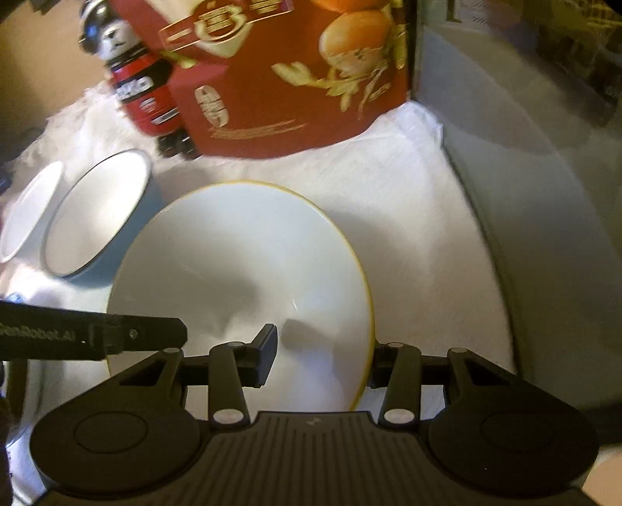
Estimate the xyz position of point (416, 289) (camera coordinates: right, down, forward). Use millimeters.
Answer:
(70, 21, 195)

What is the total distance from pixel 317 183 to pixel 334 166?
0.027m

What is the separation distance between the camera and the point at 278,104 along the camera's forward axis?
233 millimetres

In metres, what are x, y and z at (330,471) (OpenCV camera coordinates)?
(0.002, 0.036, 0.040)

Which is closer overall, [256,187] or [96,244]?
[256,187]

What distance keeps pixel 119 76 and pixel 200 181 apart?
0.501 feet

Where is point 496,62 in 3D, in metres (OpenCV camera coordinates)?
(0.121, -0.132, 0.135)

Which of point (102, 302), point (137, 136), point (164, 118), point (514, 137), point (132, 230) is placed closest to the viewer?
point (514, 137)

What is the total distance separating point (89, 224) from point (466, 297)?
350 mm

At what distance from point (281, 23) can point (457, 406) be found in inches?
10.04

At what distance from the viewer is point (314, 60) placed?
0.675 feet

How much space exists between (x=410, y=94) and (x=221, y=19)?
21.6 centimetres

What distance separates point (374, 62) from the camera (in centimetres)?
23.0

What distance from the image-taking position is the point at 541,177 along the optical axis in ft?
0.368

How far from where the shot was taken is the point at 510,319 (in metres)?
0.141

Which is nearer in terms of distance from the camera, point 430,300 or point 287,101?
point 430,300

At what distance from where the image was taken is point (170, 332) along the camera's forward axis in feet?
0.435

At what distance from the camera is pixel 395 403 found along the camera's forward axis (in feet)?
0.199

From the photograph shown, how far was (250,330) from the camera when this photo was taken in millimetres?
166

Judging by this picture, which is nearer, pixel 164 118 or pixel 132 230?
pixel 132 230

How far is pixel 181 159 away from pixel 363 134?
217 millimetres

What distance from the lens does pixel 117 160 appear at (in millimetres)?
229

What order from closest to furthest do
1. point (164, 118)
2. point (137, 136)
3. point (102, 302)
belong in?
point (102, 302) < point (164, 118) < point (137, 136)
